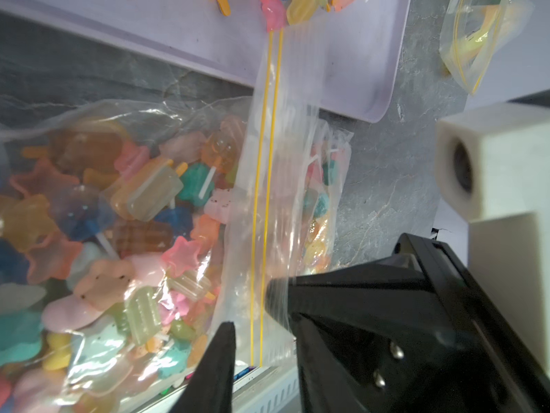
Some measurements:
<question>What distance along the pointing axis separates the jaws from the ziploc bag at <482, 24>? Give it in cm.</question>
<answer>29.7 centimetres.</answer>
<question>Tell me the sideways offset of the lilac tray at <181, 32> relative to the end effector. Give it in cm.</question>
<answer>Left: 4.0 centimetres.</answer>
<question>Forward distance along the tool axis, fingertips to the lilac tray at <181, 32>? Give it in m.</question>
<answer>0.079 metres.</answer>
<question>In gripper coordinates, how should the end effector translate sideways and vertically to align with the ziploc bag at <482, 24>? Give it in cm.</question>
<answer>Right: 28.3 centimetres, then up: 14.5 centimetres.</answer>
